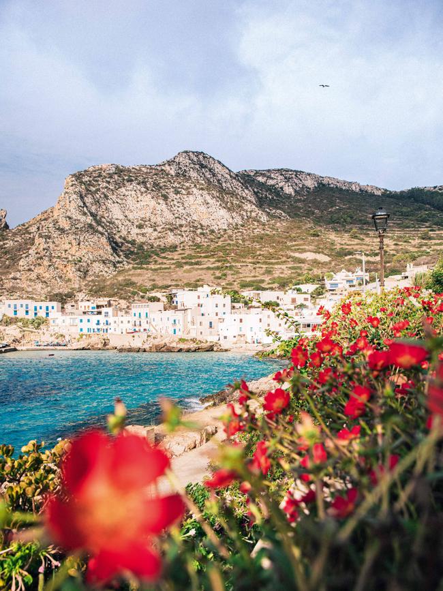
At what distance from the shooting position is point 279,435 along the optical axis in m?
0.94

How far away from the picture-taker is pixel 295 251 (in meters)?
60.7

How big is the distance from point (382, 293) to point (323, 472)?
4.06m

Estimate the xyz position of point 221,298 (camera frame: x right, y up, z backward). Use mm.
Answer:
(-39, -394, -44250)

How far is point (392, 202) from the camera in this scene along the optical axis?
73562mm

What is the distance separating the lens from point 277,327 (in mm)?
37125

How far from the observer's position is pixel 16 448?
38.7 feet

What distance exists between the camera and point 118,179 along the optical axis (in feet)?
235

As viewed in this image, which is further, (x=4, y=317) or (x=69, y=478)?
(x=4, y=317)

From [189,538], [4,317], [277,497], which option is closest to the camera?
[277,497]

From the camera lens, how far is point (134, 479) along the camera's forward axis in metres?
0.53

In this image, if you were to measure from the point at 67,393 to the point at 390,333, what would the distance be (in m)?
21.1

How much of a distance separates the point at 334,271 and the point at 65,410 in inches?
1696

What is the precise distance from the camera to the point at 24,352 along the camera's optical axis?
43.2 metres

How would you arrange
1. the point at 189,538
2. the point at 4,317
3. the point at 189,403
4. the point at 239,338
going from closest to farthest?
the point at 189,538, the point at 189,403, the point at 239,338, the point at 4,317

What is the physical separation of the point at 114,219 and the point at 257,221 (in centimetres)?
2572

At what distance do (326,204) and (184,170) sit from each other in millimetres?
29417

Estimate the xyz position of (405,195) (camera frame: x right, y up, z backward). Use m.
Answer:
(37.30, 20.21, -77.75)

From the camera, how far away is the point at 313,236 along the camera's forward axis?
64875 millimetres

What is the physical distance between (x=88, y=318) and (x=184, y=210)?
30.5 meters

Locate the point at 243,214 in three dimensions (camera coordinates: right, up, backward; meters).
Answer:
(4.13, 15.11, -71.31)

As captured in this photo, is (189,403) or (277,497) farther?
(189,403)

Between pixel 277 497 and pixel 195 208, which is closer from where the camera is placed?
pixel 277 497
